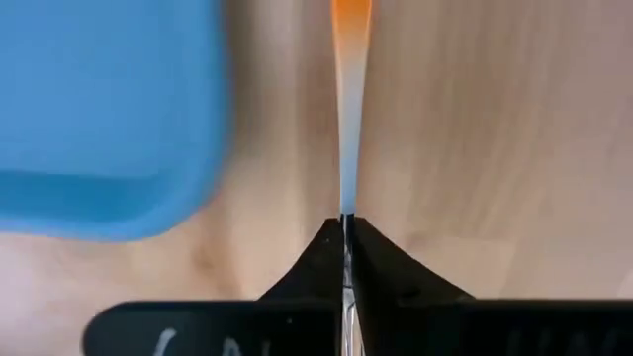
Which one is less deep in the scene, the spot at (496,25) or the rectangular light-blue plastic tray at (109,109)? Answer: spot at (496,25)
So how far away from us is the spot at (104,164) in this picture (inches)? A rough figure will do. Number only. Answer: 6
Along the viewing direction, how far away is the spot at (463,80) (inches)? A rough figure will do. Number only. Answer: 4
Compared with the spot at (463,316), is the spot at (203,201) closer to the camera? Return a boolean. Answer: False
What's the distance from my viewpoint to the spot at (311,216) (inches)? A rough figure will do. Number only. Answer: 6
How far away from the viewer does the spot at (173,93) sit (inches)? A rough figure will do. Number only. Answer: 5
